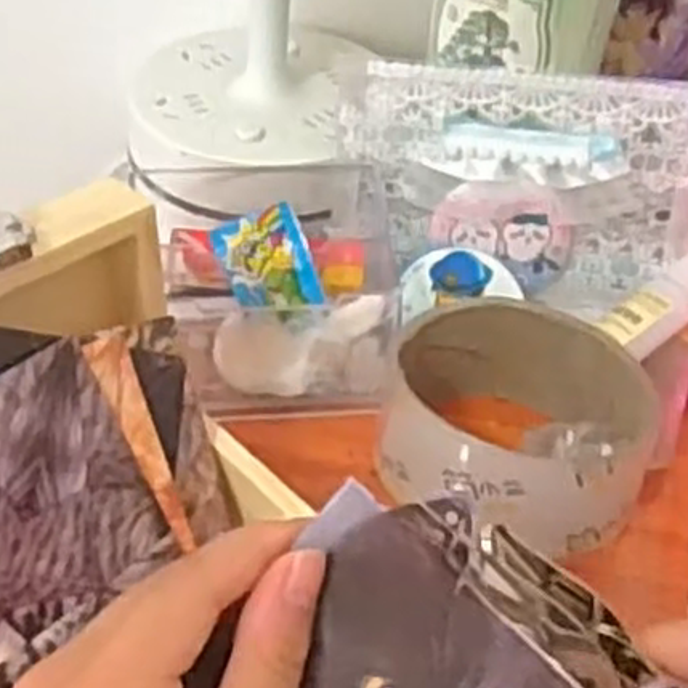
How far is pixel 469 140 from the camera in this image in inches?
17.78

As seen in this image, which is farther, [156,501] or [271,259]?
[271,259]

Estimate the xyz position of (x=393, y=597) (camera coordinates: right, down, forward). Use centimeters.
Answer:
(1.1, 5.9, 26.9)

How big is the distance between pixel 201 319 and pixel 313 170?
8.6cm

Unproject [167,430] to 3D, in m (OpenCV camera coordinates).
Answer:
(-0.056, 0.027, 0.352)

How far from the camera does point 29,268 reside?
0.316 meters

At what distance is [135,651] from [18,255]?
12.5 cm

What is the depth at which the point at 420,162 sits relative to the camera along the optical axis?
461 mm

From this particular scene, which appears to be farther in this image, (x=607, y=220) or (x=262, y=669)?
(x=607, y=220)

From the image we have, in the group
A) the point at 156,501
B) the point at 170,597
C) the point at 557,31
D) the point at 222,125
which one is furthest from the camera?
the point at 222,125

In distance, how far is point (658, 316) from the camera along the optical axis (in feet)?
1.485

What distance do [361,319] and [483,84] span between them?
0.345ft

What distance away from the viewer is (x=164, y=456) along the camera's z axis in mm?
351

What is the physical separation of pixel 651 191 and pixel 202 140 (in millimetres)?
187

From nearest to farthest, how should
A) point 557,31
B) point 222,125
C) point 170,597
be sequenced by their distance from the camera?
point 170,597
point 557,31
point 222,125

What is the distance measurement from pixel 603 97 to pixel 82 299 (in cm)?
21.9

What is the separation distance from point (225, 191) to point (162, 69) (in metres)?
0.087

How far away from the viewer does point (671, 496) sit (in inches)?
17.03

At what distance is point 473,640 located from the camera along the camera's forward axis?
0.265 meters

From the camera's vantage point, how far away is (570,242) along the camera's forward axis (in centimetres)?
47.3

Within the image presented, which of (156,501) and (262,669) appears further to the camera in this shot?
(156,501)

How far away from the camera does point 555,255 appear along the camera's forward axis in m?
0.475

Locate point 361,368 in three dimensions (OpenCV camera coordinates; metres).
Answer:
(0.007, 0.009, 0.440)
